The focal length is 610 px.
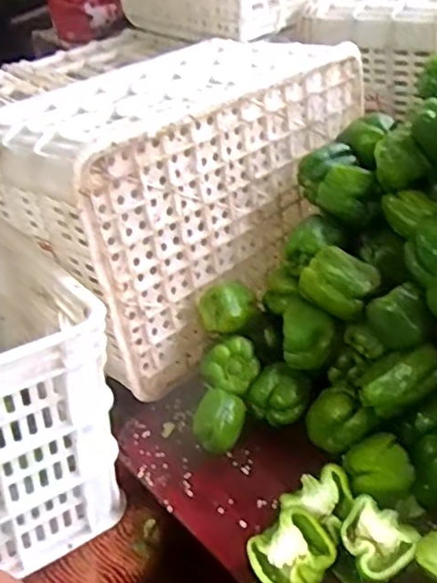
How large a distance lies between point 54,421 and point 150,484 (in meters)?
0.160

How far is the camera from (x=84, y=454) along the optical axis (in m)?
0.640

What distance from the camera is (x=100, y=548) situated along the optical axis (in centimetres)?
69.5

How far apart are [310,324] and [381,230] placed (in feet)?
0.599

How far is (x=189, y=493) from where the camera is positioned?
69.0cm

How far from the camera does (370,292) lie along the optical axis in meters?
0.682

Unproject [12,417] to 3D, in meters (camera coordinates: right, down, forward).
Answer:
(-0.191, 0.117, 0.566)

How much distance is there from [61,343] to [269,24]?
80.1cm

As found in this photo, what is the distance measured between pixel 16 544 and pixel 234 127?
0.536 metres

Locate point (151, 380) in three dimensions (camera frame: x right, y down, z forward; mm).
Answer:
(-84, 112, 767)

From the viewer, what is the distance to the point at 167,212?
2.357 ft

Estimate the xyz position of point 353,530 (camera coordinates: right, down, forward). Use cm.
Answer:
(13.3, 23.7, 59.6)

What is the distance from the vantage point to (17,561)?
2.147ft

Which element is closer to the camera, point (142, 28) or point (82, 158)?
point (82, 158)

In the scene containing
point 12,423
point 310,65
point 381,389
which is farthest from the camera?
point 310,65

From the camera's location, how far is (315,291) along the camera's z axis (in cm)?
70.2

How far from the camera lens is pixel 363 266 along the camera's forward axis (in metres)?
0.694

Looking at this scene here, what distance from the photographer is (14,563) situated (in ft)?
2.147

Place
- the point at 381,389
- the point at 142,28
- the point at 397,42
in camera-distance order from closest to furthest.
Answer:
the point at 381,389 → the point at 397,42 → the point at 142,28

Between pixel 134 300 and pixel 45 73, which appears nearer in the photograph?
pixel 134 300

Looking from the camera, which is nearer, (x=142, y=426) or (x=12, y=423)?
(x=12, y=423)

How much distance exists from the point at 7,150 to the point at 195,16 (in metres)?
0.599

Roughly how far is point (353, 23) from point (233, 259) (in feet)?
1.703
